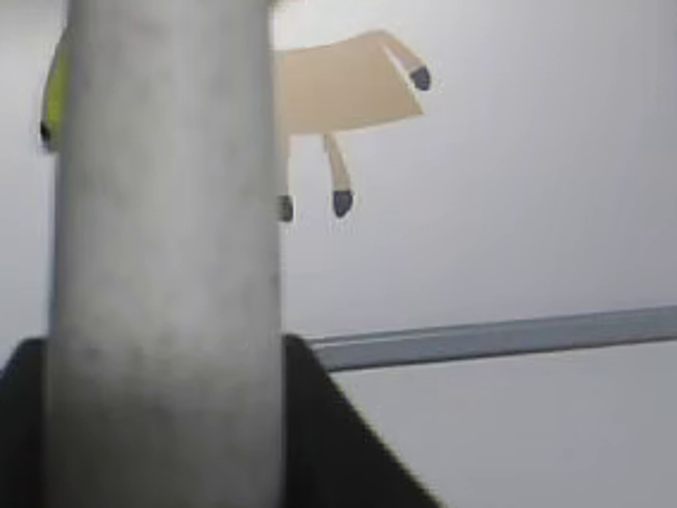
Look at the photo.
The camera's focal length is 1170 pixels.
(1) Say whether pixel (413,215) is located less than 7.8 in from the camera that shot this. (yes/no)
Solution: No
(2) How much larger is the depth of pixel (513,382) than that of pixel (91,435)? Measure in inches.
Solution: 9.2 in
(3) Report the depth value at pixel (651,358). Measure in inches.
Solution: 12.6 in
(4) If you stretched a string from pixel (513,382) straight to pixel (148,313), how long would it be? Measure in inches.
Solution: 9.6 in
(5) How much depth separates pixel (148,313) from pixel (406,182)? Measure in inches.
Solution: 8.8 in
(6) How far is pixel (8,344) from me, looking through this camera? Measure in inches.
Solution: 11.4 in
